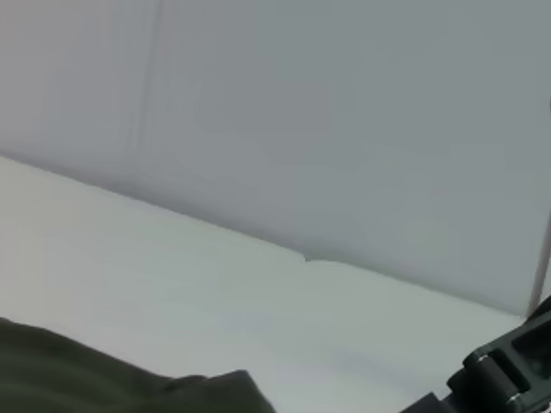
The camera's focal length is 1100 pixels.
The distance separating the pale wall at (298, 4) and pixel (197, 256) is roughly 237 mm.
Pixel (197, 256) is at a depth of 849 mm.
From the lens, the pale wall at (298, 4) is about 926 mm away.
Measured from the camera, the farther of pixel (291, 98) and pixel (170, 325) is pixel (291, 98).
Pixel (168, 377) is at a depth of 530 mm.
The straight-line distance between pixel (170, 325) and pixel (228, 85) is 348 mm.
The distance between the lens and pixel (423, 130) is 883 mm.
